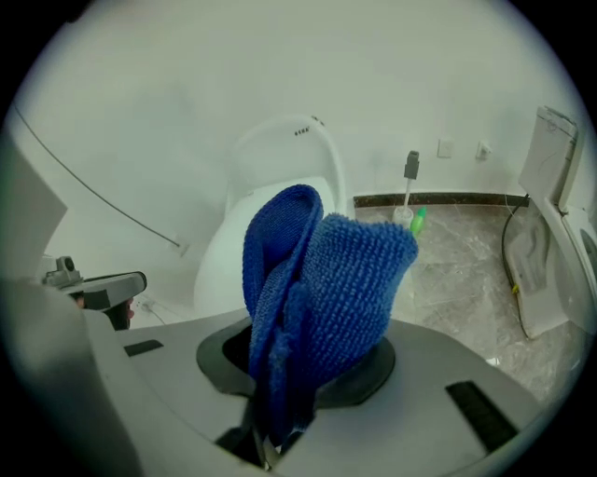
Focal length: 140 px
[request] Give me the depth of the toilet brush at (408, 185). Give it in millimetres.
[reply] About 507 mm
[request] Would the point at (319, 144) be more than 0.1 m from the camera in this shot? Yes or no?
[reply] Yes
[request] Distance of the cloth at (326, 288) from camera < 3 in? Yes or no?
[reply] Yes
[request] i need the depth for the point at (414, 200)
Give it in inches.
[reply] About 27.7 in
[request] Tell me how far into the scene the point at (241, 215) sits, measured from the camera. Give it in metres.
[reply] About 0.407 m
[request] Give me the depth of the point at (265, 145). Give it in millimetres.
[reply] About 406 mm
